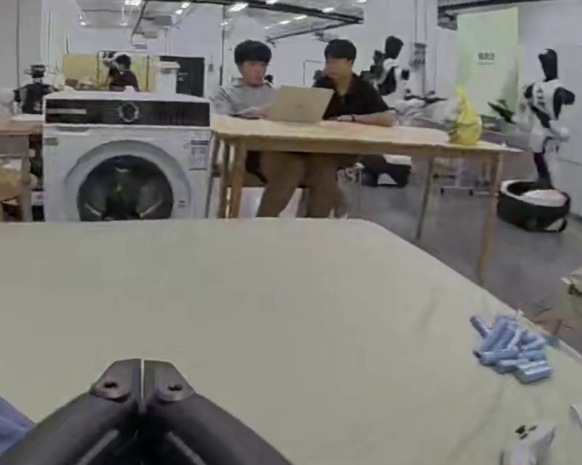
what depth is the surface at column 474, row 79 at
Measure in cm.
Approx. 469.9 centimeters.

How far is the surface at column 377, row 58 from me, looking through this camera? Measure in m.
Approx. 5.023 meters.

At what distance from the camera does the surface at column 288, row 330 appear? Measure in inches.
Approx. 23.7 inches.

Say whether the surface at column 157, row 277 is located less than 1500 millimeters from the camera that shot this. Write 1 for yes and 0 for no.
1

